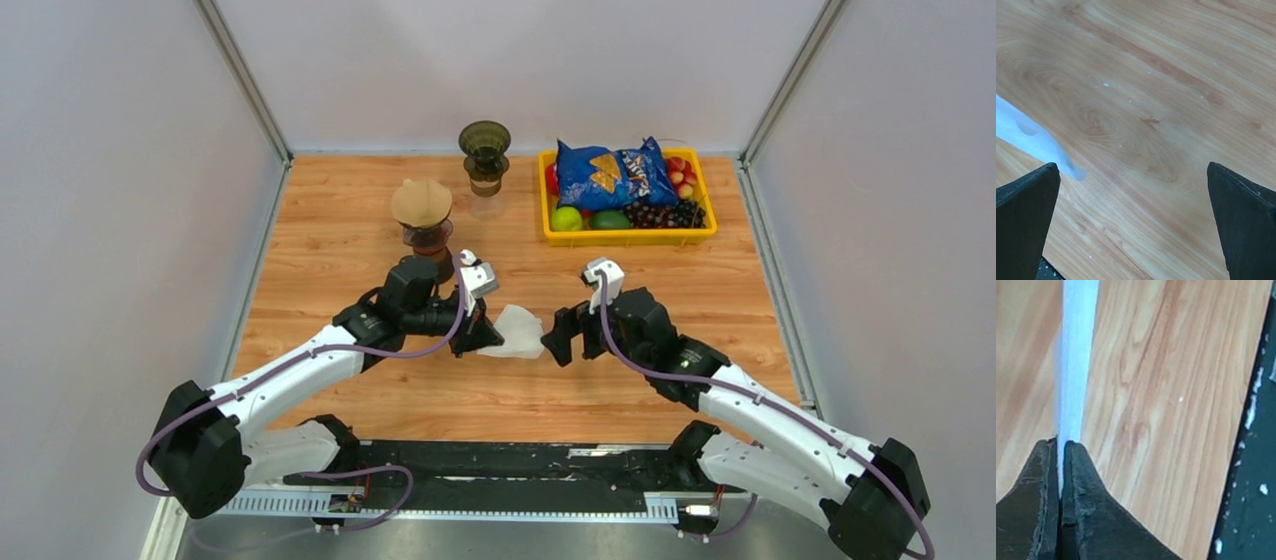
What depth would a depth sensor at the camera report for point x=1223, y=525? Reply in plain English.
Point x=1223, y=525 sits about 335 millimeters away.
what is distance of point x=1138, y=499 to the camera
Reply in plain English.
Its depth is about 317 millimeters.
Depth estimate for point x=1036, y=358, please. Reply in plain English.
Roughly 306 millimeters.
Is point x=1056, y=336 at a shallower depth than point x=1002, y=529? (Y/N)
N
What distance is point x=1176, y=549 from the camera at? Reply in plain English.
Maybe 322 millimeters.
